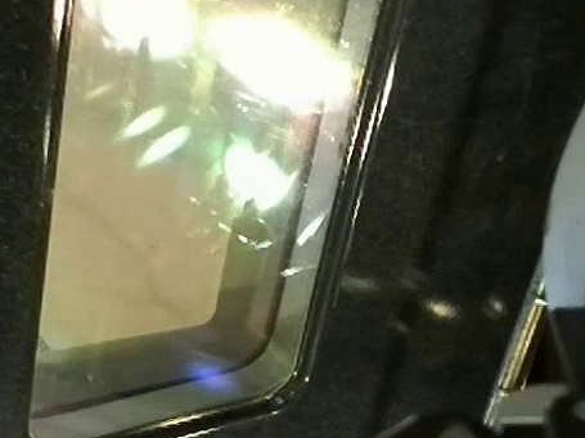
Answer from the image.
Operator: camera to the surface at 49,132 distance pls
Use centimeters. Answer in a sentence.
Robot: The z-distance from the camera to the surface at 49,132 is 33.4 cm.
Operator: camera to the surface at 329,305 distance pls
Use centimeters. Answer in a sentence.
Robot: The z-distance from the camera to the surface at 329,305 is 45.8 cm.
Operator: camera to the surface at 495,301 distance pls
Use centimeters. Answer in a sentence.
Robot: The z-distance from the camera to the surface at 495,301 is 53.5 cm.
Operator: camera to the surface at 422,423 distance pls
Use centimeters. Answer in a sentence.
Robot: The z-distance from the camera to the surface at 422,423 is 12.0 cm.
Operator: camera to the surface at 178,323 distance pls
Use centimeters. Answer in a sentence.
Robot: The z-distance from the camera to the surface at 178,323 is 48.6 cm.
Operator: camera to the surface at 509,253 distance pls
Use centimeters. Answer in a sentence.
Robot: The z-distance from the camera to the surface at 509,253 is 52.2 cm.
